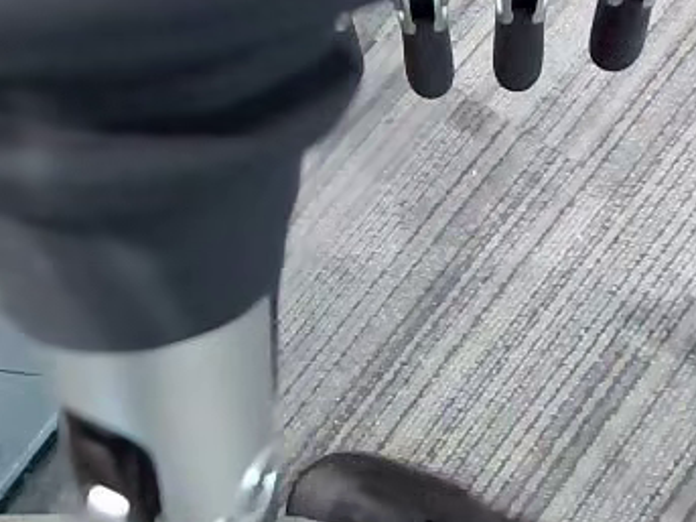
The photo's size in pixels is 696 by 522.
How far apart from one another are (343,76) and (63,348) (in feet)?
0.125

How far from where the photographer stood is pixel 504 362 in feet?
1.306

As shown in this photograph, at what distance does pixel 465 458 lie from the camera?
39.3 cm

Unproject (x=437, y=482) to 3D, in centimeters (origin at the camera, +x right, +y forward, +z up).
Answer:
(5.4, 39.1, -13.0)

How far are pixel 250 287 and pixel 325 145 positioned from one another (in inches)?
17.14

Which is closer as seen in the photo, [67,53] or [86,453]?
[67,53]

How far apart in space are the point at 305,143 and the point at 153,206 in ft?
0.051

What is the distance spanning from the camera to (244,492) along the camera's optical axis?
0.085 m

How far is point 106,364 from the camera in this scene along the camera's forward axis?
0.068 meters

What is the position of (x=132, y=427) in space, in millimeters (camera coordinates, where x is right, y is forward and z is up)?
(-22, 73, -17)

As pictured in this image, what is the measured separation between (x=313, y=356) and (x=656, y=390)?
217 mm

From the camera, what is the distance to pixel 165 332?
6.6 cm

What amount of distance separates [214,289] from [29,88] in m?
0.024

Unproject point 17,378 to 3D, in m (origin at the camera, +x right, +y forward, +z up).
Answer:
(-0.183, 0.389, -0.064)

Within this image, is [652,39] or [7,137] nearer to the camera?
[7,137]

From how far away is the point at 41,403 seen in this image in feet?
1.376

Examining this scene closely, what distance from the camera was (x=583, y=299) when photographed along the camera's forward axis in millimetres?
392

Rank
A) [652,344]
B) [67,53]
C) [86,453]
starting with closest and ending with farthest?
[67,53] → [86,453] → [652,344]

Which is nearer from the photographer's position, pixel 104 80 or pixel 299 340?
pixel 104 80

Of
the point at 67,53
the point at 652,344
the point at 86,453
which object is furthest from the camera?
the point at 652,344

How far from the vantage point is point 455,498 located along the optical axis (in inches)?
15.09

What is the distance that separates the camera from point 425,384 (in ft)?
1.353

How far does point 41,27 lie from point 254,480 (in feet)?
0.193
